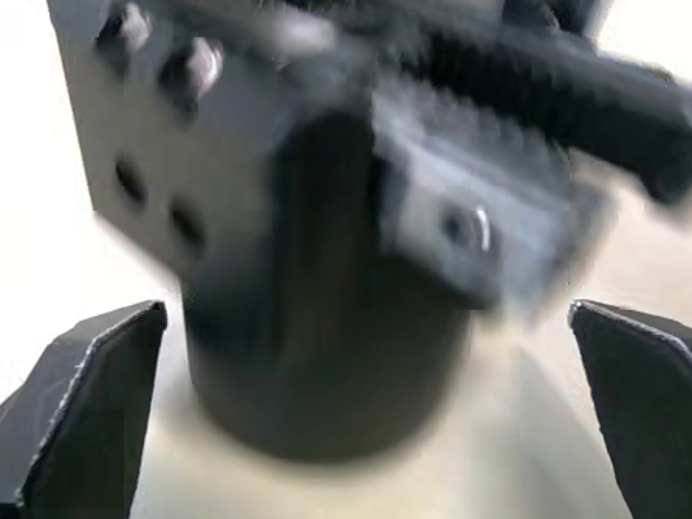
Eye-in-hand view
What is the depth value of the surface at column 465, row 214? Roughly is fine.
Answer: Somewhere near 6 centimetres.
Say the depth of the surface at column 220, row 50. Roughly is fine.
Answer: About 6 centimetres.
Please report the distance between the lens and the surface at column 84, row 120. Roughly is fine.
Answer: It's 8 centimetres away.
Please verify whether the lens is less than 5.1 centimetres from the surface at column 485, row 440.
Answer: No.
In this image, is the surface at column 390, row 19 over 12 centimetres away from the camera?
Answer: No.
